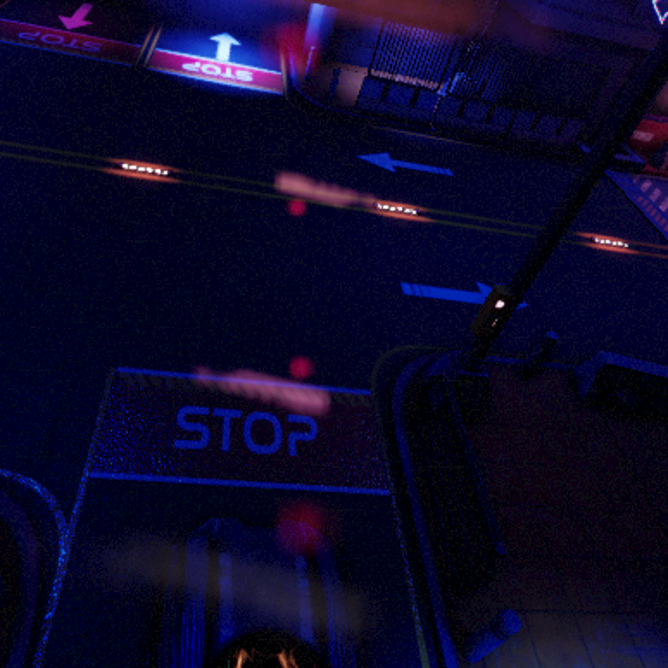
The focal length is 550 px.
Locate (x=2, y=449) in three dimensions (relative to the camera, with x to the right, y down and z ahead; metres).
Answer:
(-4.37, 1.49, 7.18)

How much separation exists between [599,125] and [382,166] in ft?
32.2

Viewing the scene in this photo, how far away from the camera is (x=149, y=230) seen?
10.9 meters

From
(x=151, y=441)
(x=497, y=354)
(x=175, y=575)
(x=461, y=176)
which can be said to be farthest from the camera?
(x=461, y=176)

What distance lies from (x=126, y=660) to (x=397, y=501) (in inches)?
155

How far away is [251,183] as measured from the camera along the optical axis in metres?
13.1

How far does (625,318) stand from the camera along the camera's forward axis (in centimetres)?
1309

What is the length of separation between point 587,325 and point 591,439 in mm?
3506

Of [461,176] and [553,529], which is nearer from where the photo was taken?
[553,529]

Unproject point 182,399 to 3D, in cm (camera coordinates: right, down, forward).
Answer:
(-234, 96, 843)

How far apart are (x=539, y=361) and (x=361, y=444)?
3695 millimetres

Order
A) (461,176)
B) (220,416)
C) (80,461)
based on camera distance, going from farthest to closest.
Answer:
(461,176) > (220,416) > (80,461)

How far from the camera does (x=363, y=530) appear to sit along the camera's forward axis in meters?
7.84

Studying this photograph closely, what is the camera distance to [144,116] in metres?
14.0

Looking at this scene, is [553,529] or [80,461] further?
[553,529]

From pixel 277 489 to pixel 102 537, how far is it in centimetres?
230

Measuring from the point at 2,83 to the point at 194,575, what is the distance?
1393cm

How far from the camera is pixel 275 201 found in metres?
12.8

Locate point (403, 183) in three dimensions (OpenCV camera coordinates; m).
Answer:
(1.86, -4.19, 14.98)

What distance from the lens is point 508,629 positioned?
20.3ft

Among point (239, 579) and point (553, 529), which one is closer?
point (239, 579)

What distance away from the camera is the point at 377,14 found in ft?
16.2

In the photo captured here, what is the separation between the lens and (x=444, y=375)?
821 centimetres
